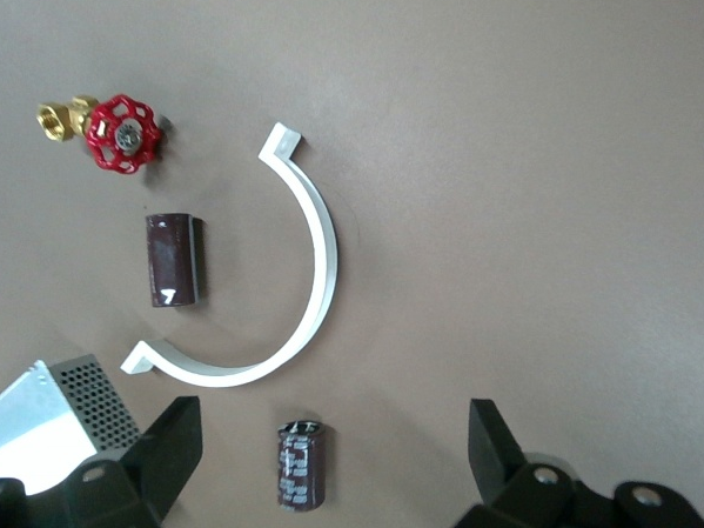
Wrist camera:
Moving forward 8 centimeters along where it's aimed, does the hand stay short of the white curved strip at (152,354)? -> Yes
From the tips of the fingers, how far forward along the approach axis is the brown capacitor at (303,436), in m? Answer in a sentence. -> The forward offset of the brown capacitor at (303,436) from the gripper's fingertips along the gripper's pointing direction is 0.110 meters.
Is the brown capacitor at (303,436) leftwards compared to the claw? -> Yes
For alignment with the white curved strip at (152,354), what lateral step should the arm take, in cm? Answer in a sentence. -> Laterally, the white curved strip at (152,354) lies away from the gripper tips by 13.1 centimeters to the left.
